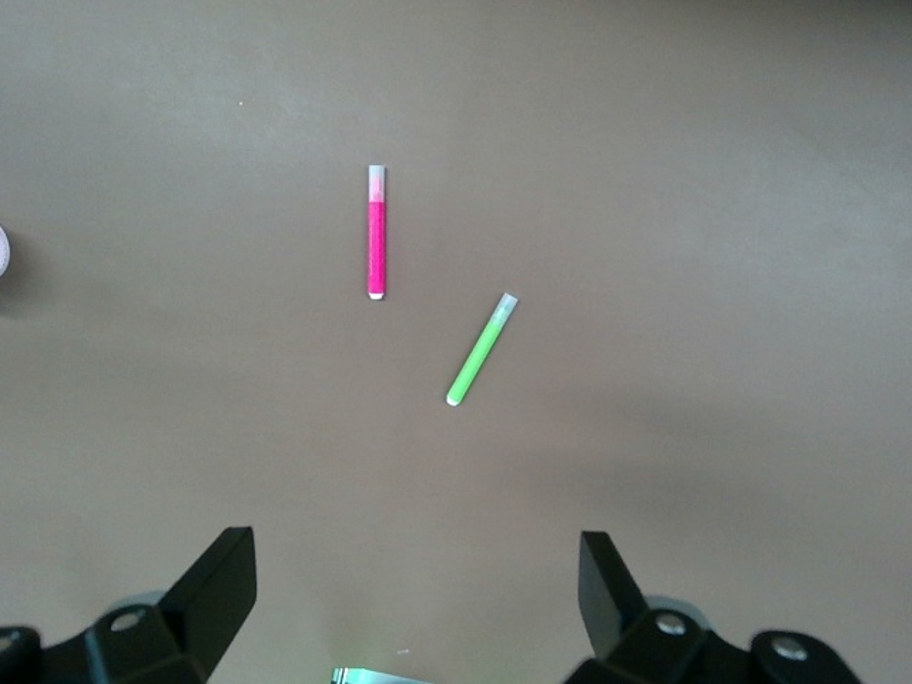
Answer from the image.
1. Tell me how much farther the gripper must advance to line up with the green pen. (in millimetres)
418mm.
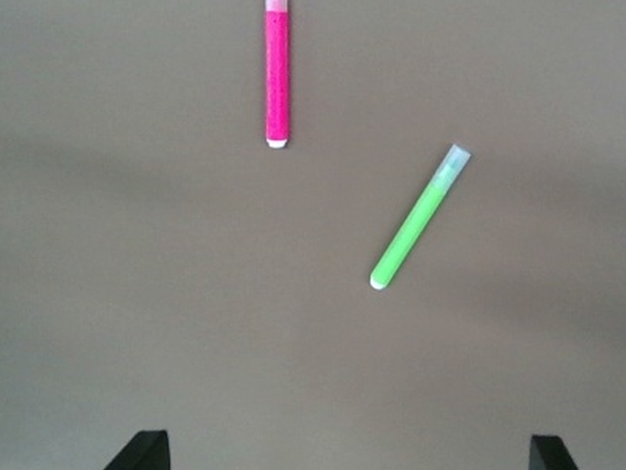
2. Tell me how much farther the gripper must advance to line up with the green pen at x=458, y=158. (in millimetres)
310mm.
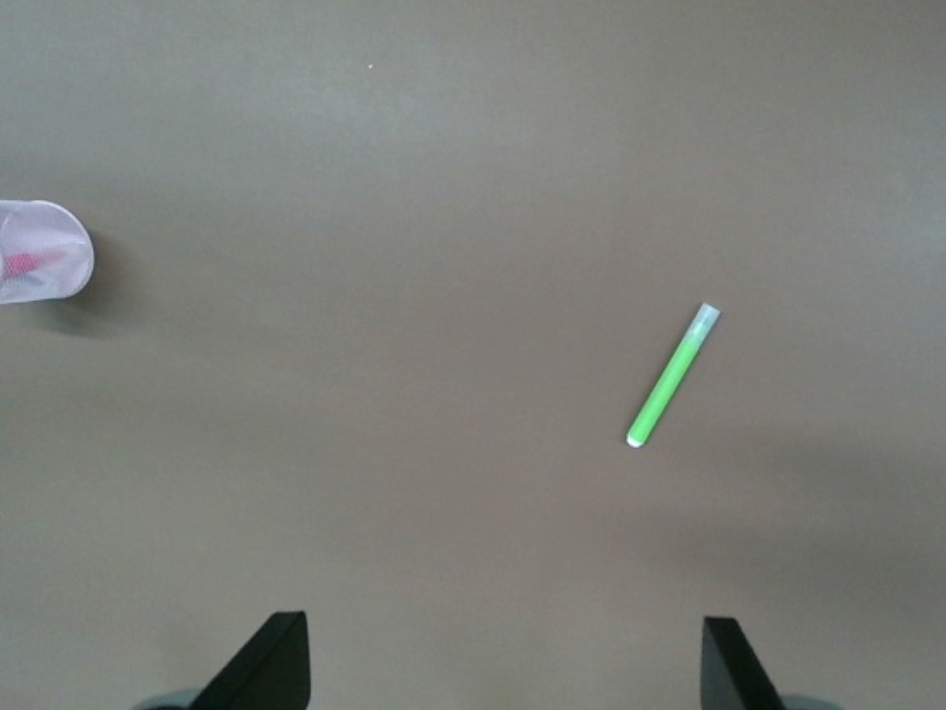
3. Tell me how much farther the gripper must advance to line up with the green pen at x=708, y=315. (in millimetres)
387mm.
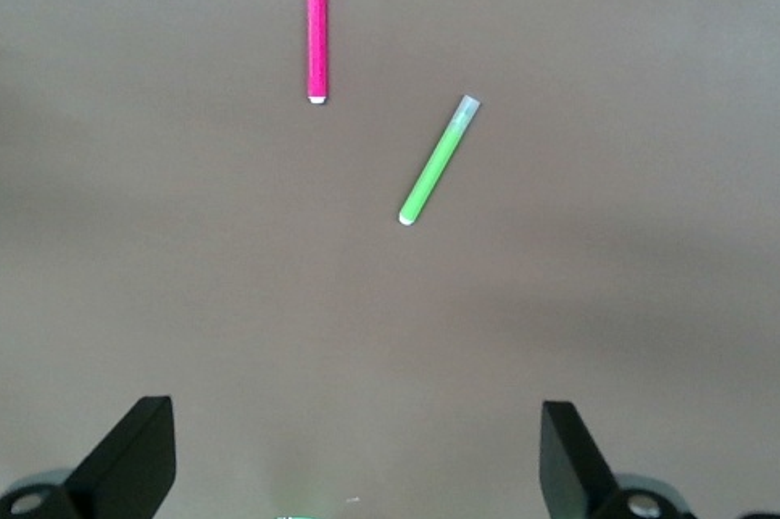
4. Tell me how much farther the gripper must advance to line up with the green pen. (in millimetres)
417mm.
